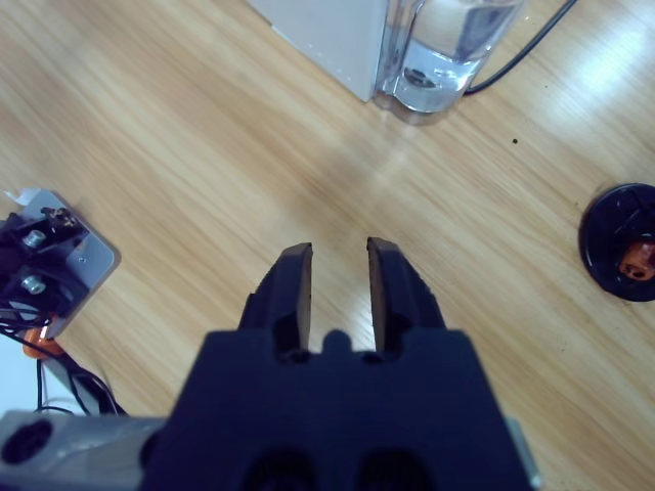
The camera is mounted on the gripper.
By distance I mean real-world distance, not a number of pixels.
Q: how far apart the point at column 265, row 127 and the point at column 581, row 325
Round it.
A: A straight line from the point at column 265, row 127 to the point at column 581, row 325 would be 36 centimeters long.
Q: Find the real distance, not the image one, between the point at column 460, row 114 and the point at column 161, row 387. Round it.
A: Between the point at column 460, row 114 and the point at column 161, row 387, the distance is 39 centimeters.
Q: What distance is the point at column 460, row 114 from the camera at? Round it.
A: The point at column 460, row 114 sits 29 centimeters from the camera.
Q: Give the 3D distance separating the point at column 118, row 181 and the point at column 553, row 337. Round it.
A: From the point at column 118, row 181 to the point at column 553, row 337 it is 45 centimeters.
Q: Camera-to-point at column 265, row 127 range? Round it.
A: The distance between the lens and the point at column 265, row 127 is 30 centimeters.
